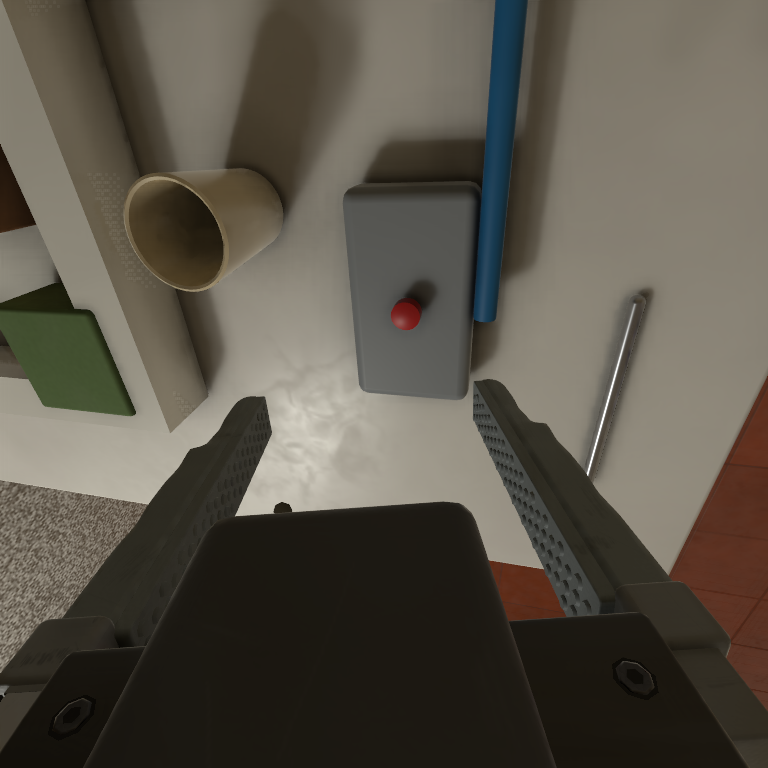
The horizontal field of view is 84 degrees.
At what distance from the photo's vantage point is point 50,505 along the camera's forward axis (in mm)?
1107

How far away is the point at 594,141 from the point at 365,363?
0.604 feet

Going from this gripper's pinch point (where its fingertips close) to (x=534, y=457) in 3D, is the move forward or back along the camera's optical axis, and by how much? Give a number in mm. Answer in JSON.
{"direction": "back", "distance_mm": 57}

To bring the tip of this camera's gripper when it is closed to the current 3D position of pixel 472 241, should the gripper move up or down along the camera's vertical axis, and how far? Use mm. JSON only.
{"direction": "up", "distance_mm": 90}

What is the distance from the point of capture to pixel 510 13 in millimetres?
183

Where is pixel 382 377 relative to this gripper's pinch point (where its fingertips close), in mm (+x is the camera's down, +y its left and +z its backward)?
(-14, -4, -131)

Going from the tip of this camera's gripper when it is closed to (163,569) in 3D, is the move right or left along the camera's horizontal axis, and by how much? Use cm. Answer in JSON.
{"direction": "left", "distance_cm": 3.9}

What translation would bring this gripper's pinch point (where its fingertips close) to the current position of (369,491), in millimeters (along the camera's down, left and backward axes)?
(94, 9, -238)

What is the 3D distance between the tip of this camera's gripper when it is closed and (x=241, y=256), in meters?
0.131

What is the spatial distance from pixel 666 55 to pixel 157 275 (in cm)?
28.1

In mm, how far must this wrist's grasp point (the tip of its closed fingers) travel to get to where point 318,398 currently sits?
199

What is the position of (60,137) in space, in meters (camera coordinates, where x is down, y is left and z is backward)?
(-0.138, 0.182, -0.238)

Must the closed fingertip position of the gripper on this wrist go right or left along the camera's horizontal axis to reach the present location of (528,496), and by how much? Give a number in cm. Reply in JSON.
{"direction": "right", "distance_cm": 4.1}

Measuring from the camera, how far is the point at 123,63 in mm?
259

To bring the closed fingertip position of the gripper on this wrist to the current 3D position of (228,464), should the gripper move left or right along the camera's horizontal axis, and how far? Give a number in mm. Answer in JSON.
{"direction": "left", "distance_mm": 40}

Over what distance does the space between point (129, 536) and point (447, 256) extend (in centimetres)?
20.8

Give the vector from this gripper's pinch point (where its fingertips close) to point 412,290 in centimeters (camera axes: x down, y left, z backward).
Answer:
(-6.7, -2.3, -9.3)

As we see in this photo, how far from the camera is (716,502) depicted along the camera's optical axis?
1366mm

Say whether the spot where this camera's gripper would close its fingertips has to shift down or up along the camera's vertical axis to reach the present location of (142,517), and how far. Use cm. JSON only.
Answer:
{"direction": "down", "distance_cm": 2.3}

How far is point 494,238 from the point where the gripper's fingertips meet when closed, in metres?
0.128
